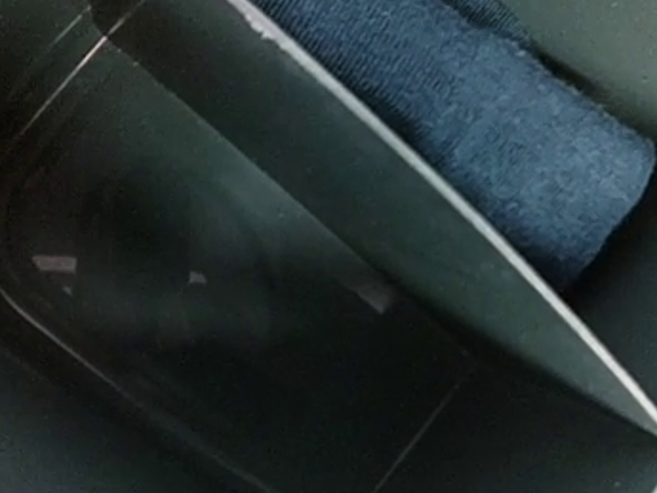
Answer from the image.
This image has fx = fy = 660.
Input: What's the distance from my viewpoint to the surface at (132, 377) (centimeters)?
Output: roughly 12.4 cm
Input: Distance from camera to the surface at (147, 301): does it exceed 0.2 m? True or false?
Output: false
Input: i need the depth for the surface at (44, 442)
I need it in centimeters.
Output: roughly 8.9 cm
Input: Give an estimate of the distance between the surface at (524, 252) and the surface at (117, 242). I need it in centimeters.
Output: roughly 7.6 cm
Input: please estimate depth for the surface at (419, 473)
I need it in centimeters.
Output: roughly 13.1 cm
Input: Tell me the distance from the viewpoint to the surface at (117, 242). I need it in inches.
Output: roughly 4.9 in
